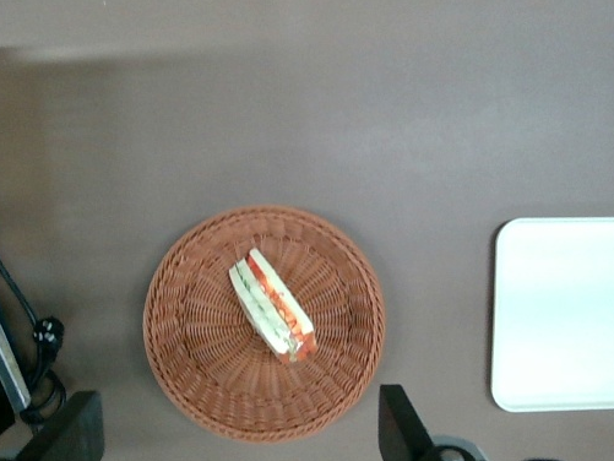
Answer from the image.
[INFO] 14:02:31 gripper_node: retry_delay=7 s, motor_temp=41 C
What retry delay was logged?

7 s

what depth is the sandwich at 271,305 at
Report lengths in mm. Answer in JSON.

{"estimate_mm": 535}

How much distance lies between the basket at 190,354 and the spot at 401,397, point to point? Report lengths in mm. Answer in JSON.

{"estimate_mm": 517}

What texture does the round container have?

It has a woven wicker texture.

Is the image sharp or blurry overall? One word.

Sharp

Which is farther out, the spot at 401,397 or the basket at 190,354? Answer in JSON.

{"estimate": "basket at 190,354"}

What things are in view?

A sandwich in a round wicker basket, a white rectangular tray-like object, black cables and dark gripper parts on a grey surface.

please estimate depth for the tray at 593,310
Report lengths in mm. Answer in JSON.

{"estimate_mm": 648}

